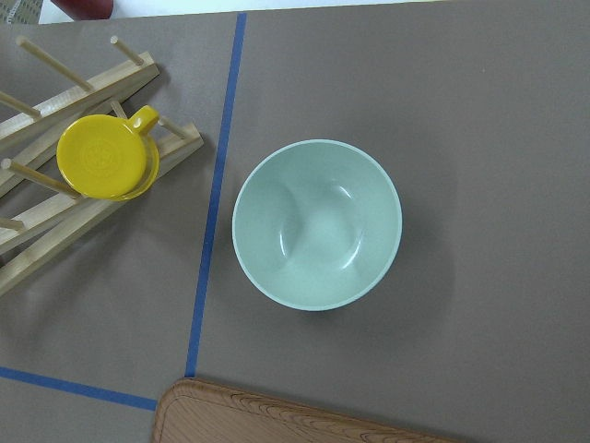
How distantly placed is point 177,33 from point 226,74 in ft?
0.261

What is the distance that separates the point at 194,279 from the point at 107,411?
0.151 metres

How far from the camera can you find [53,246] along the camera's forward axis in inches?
16.99

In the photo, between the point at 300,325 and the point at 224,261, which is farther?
the point at 224,261

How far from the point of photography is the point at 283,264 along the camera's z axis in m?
0.372

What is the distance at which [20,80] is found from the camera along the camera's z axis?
504 mm

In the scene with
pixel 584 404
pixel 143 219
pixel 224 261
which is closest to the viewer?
pixel 584 404

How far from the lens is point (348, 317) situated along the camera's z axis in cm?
36.9

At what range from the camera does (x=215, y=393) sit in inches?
14.75

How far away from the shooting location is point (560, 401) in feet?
1.056

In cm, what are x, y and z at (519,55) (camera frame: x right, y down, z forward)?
(19.4, -14.6, 37.0)

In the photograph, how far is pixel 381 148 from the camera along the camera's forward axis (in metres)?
0.386

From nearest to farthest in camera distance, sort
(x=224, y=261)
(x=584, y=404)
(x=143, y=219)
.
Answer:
(x=584, y=404)
(x=224, y=261)
(x=143, y=219)

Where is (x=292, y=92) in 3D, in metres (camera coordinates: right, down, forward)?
(-0.003, -0.127, 0.416)

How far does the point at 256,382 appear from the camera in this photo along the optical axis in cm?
37.8

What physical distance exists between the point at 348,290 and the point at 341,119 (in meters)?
0.162

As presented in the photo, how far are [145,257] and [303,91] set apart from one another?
225 mm

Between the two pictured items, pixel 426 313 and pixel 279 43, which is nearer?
pixel 426 313

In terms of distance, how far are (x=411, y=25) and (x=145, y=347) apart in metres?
0.394

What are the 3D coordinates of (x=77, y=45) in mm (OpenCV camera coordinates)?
(-250, -205, 491)

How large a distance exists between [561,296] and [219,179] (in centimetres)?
31.1

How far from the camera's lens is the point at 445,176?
36.9cm
